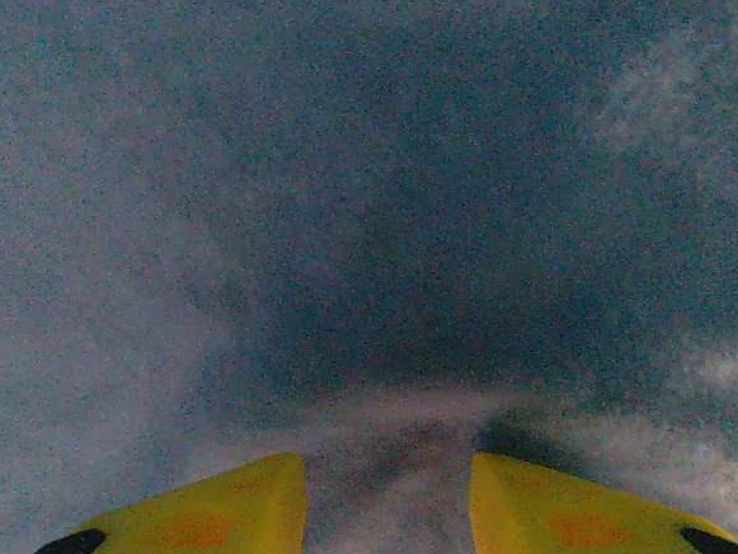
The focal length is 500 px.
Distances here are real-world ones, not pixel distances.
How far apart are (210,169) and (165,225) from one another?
0.015 meters

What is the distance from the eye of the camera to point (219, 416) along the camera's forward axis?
0.107 m

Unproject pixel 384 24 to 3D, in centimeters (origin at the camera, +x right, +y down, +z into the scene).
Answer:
(0.2, -3.5, 7.0)

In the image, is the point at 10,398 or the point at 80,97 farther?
the point at 10,398

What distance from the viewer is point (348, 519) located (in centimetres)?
10.8

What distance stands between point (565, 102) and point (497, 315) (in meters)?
0.033

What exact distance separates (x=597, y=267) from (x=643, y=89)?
0.082ft

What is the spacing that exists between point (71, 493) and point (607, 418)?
0.136 m

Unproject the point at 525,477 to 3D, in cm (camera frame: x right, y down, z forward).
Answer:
(2.4, 3.1, 7.6)

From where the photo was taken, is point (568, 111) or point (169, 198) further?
point (169, 198)

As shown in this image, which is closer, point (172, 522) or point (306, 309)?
point (172, 522)

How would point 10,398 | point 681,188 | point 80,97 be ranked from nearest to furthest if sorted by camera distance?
point 681,188, point 80,97, point 10,398

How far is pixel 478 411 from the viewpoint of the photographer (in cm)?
8.9

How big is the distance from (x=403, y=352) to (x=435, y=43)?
0.163 ft

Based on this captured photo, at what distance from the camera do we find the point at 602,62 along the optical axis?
0.211ft

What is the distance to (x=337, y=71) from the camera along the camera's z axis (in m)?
0.074

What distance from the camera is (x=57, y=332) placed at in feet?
0.365

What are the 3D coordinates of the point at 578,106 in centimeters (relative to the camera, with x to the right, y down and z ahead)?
(2.8, -2.3, 6.7)

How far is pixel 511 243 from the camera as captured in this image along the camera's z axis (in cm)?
7.6

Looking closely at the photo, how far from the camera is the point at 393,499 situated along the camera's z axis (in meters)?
0.102

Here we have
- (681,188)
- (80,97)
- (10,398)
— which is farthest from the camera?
(10,398)

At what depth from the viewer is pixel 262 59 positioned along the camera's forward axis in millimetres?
76
